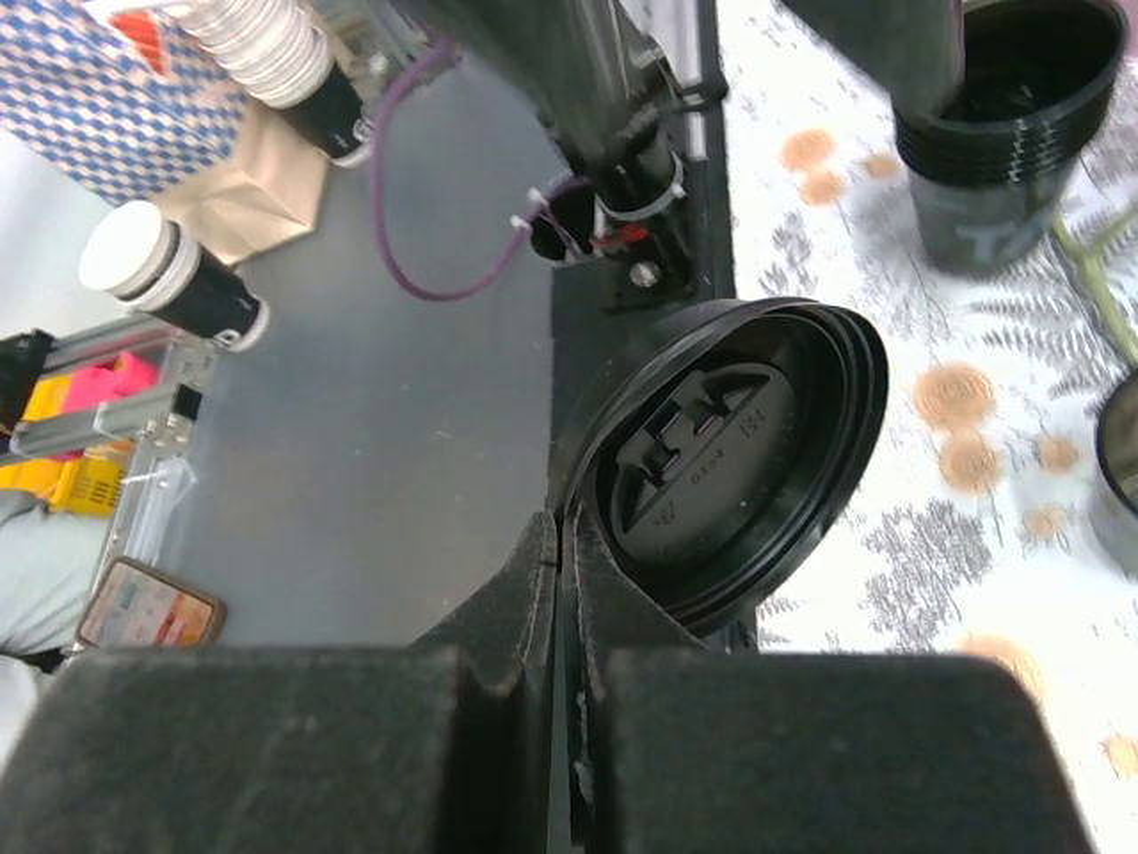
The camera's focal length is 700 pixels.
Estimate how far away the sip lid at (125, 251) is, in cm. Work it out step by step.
Real span ≈ 8.7 cm
Endpoints: (107, 293), (148, 202)
Span in pixels = √((148 - 107)² + (293 - 202)²) = 100 px
Distance = focal length × real span / span in pixels = 700 × 8.7 / 100 = 60.9 cm
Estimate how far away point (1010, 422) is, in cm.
36.4
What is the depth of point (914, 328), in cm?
40.6
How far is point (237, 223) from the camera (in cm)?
69.6
